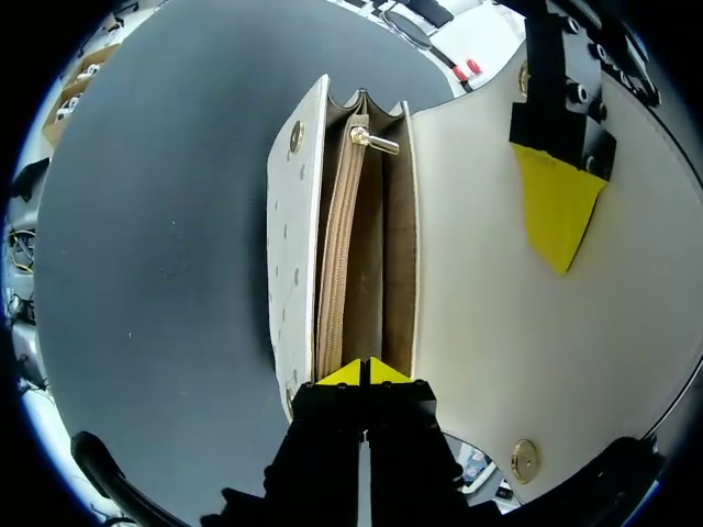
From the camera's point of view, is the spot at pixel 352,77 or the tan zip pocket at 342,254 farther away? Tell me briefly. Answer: The spot at pixel 352,77, it's more distant.
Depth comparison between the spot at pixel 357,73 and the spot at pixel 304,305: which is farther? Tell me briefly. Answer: The spot at pixel 357,73 is more distant.
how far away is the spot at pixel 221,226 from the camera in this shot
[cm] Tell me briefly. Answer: About 16.6 cm.
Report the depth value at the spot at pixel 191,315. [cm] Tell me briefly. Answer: It's roughly 14.8 cm from the lens.
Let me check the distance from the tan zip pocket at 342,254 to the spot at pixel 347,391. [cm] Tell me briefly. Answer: Looks like 5.6 cm.
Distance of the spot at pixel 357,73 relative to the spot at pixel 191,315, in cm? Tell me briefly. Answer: Estimated: 37.9 cm.
